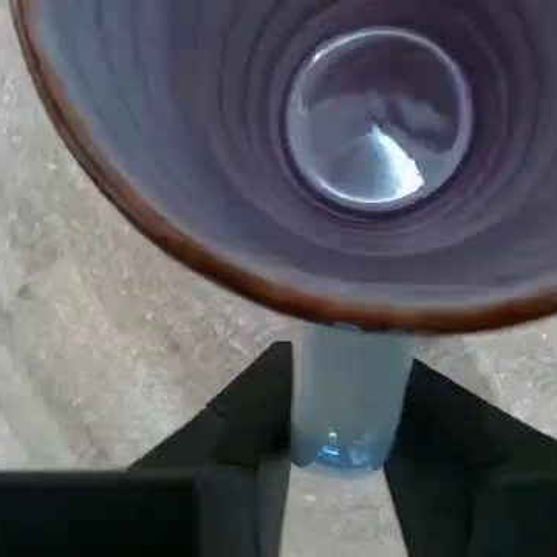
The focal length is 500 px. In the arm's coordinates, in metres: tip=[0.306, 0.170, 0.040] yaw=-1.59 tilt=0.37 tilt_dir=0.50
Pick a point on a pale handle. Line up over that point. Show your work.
Pale handle: pixel (348, 399)
Spot straight below the gripper: (337, 365)
Error right in the picture ≈ 0.004 m
Error up in the picture ≈ 0.000 m
Picture right, in the arm's axes = (cos(yaw), sin(yaw)) = (cos(-1.59), sin(-1.59)) = (-0.019, -1.000)
Picture up, in the arm's axes = (-sin(yaw), cos(yaw)) = (1.000, -0.019)
Move = error right · picture right + error up · picture up = 0.004 · (-0.019, -1.000) + 0.000 · (1.000, -0.019) = (0.000, -0.004) m
New position = tip + move = (0.306, 0.170) + (0.000, -0.004) = (0.306, 0.166) m
Distance to move = √(0.000² + (-0.004)²) = 0.004 m
Already lined up (within 0.02 m)? 0.004 < 0.02, so yes
